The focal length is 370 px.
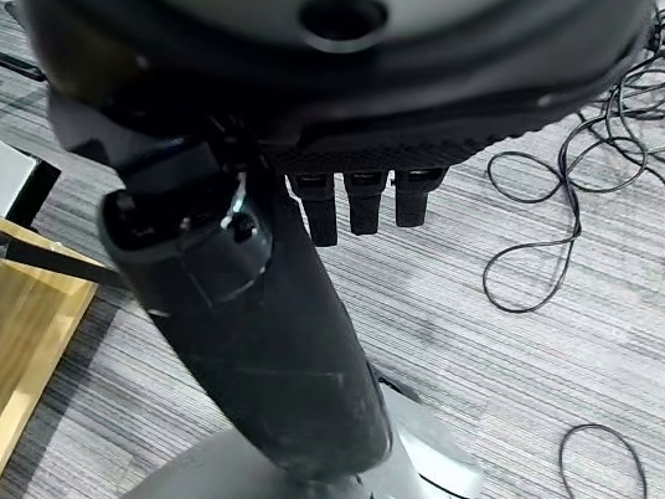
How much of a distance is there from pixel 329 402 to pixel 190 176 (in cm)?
6.6

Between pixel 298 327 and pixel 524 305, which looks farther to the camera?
pixel 524 305

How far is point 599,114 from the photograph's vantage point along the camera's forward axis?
0.65 meters

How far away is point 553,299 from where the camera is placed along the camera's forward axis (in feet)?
1.92

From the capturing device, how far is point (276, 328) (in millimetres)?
76

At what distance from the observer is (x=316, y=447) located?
0.335ft

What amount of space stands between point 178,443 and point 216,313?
2.134 feet

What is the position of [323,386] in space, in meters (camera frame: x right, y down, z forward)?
(-0.002, 0.034, 0.092)

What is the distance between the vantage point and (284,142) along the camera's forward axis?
0.201ft

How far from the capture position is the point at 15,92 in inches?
33.10

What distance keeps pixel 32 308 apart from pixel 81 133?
2.252 ft

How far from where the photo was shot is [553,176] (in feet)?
2.09

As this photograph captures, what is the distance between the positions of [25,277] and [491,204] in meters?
0.78

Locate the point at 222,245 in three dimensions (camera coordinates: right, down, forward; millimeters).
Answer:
(-19, -1, 63)

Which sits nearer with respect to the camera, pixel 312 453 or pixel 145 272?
pixel 145 272

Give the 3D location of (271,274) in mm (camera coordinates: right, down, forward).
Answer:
(-12, 5, 72)

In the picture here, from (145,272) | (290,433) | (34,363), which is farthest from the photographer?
(34,363)

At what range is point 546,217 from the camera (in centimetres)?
62.1

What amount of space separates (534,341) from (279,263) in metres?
0.60

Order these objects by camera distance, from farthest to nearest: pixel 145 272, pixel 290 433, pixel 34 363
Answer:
pixel 34 363
pixel 290 433
pixel 145 272

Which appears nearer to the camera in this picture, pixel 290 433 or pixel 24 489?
pixel 290 433

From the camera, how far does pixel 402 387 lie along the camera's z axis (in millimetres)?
575

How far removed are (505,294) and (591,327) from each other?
12.6cm
